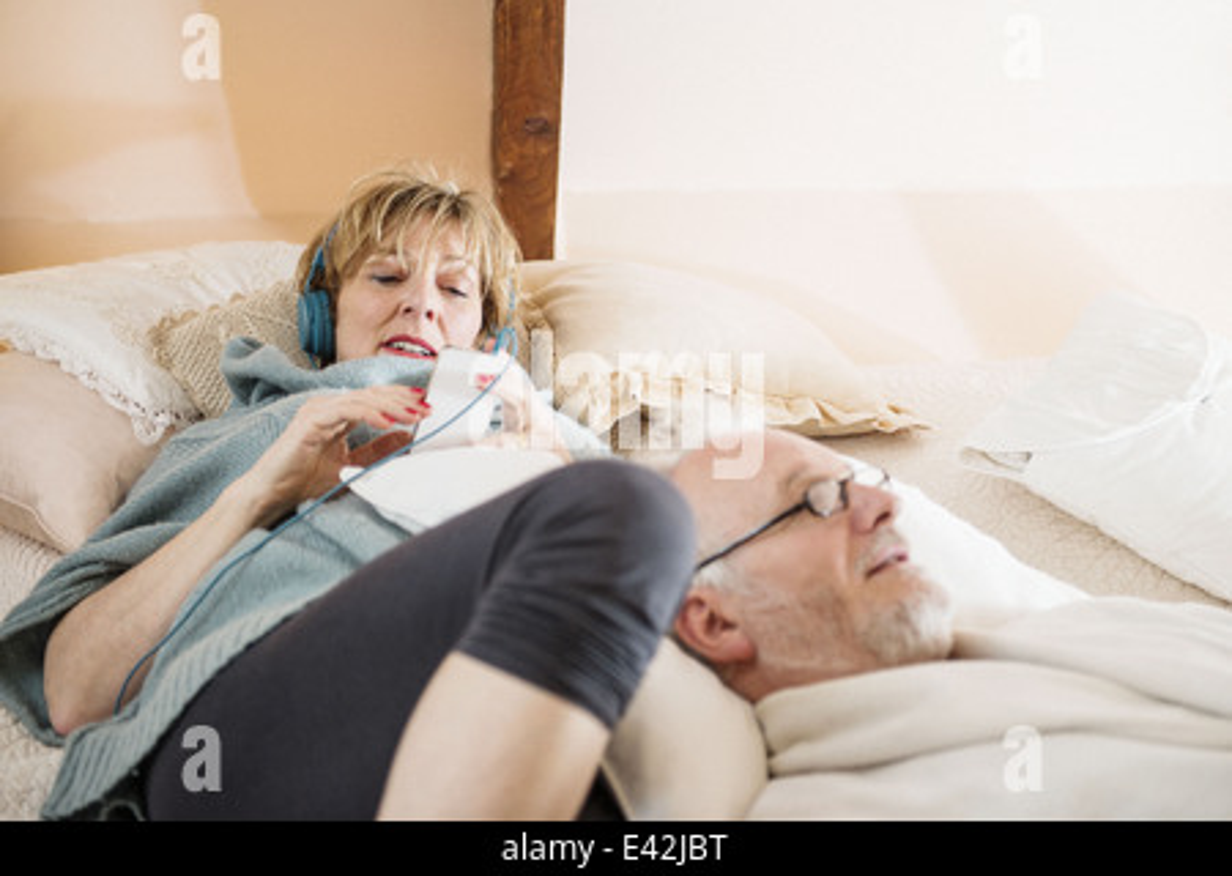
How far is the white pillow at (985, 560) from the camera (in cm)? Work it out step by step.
Edges: (891, 479), (1087, 600)
Physical size ≈ 23.8 cm
Size in the image = sqrt((1087 - 891)^2 + (600 - 479)^2) = 230 px
Focal length ≈ 1020 px
Depth = focal length * physical size / size in the image = 1020 * 23.8 / 230 = 105.5 cm
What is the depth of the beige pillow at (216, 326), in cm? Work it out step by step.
Edges: (156, 360), (297, 313)
Physical size ≈ 20.6 cm
Size in the image = sqrt((297 - 156)^2 + (360 - 313)^2) = 149 px
Depth = focal length * physical size / size in the image = 1020 * 20.6 / 149 = 141.0 cm
